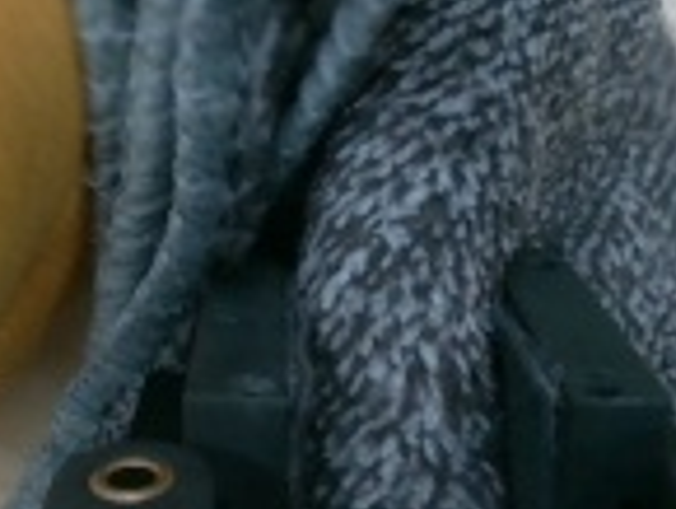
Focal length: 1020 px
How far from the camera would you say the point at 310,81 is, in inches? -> 3.5
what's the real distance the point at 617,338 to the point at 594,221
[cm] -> 2.8
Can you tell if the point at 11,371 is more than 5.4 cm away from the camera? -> yes
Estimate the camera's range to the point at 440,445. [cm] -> 7.8
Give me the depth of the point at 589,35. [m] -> 0.093
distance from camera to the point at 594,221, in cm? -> 10.5
